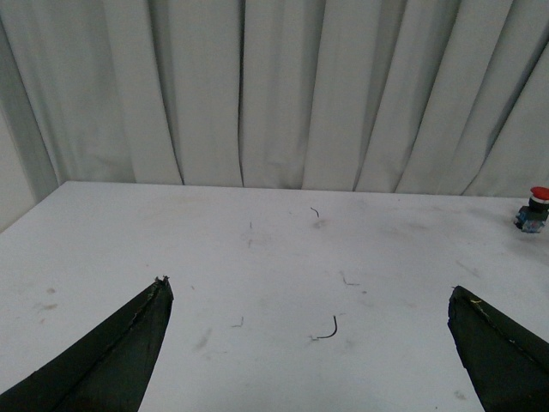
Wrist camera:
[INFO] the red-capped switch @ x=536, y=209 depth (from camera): 582 mm
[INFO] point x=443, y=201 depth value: 687 mm
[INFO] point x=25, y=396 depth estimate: 59 mm
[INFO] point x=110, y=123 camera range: 627 mm
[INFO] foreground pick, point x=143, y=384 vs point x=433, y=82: Point x=143, y=384
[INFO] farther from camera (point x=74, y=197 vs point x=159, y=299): Point x=74, y=197
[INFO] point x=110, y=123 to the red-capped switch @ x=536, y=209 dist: 771 mm
